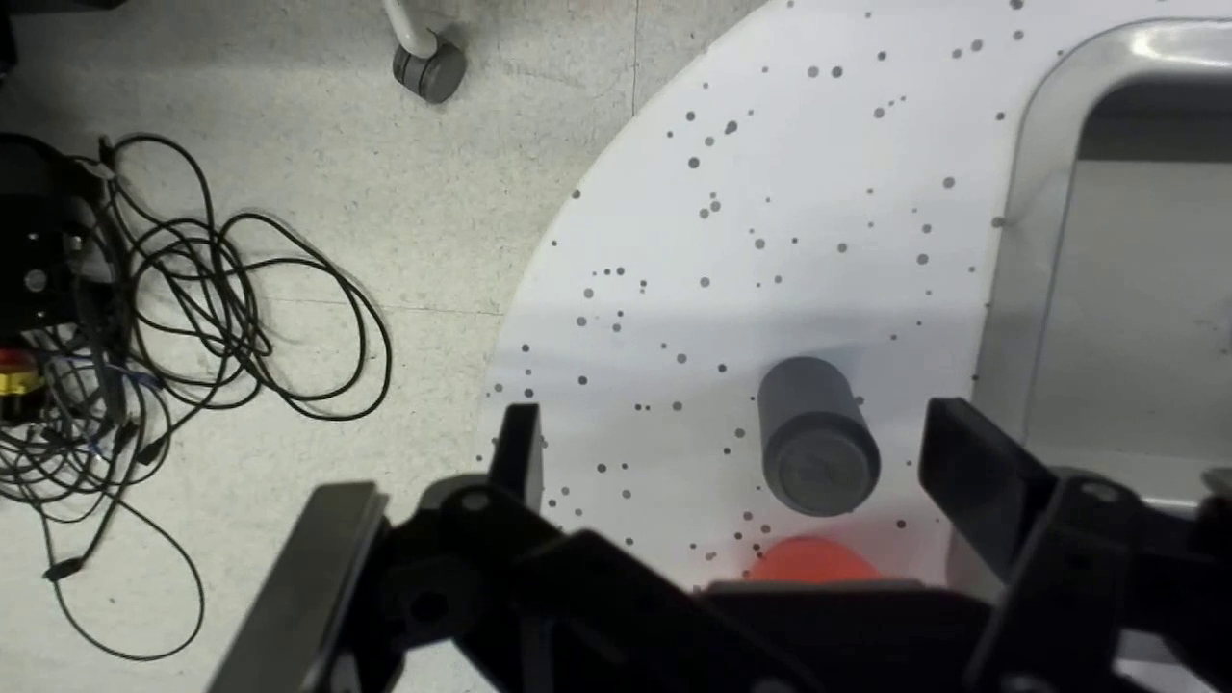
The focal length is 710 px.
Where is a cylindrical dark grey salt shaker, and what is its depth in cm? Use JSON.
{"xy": [819, 446], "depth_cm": 16.6}
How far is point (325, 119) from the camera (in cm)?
79.8
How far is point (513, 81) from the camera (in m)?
0.75
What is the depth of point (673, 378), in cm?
22.7
